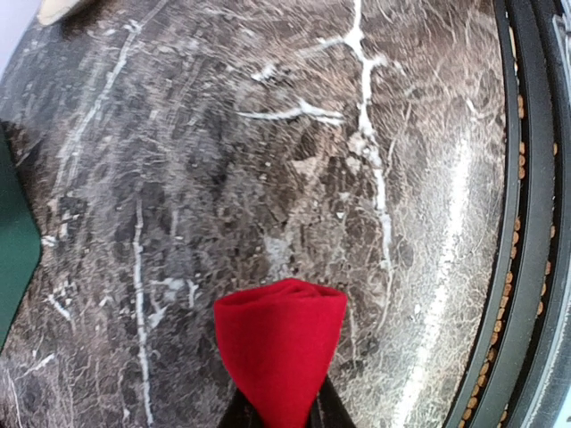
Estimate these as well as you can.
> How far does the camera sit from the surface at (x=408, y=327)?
15.6 cm, roughly.
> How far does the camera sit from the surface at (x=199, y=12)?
23.2 cm, roughly.
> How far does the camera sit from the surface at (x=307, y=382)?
6.7 cm, roughly.
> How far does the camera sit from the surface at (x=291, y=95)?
19.5 cm, roughly.
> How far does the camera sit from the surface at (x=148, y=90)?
23.0 cm, roughly.
